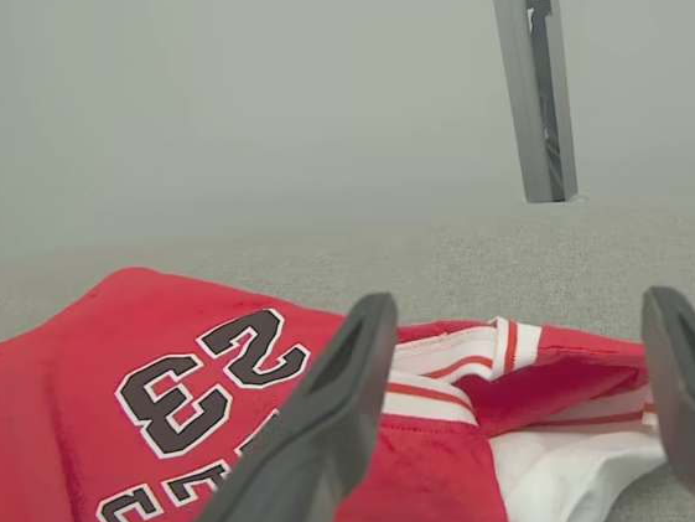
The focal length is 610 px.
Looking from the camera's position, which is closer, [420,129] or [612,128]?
[612,128]

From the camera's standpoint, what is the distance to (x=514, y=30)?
0.679 meters

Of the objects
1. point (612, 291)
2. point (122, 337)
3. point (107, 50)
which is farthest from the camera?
point (107, 50)

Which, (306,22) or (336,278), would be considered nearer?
(336,278)

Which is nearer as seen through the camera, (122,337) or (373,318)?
(373,318)

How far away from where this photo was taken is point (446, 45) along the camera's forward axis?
0.712m

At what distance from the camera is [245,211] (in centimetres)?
93.6

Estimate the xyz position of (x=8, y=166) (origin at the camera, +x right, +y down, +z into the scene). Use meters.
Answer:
(-0.488, -0.140, 1.049)

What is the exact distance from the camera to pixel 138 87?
0.895m

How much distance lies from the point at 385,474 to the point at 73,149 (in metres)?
0.903

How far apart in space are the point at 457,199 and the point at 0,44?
642mm

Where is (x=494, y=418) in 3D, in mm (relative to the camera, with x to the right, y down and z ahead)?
(56, 61, 230)

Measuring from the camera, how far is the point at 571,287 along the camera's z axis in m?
0.338

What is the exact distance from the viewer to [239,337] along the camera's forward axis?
374mm

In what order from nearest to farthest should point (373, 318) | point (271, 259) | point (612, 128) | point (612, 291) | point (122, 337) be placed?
point (373, 318) → point (612, 291) → point (122, 337) → point (271, 259) → point (612, 128)

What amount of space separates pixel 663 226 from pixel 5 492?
0.384 meters

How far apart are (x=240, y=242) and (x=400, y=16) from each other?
0.345 meters

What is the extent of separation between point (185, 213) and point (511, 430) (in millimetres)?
812

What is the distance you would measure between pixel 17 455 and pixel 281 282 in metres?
0.175

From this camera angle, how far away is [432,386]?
0.735ft

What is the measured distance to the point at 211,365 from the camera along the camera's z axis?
1.168 ft

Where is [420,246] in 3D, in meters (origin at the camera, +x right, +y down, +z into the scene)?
(0.052, -0.011, 0.444)

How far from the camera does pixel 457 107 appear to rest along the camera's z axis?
74.3cm
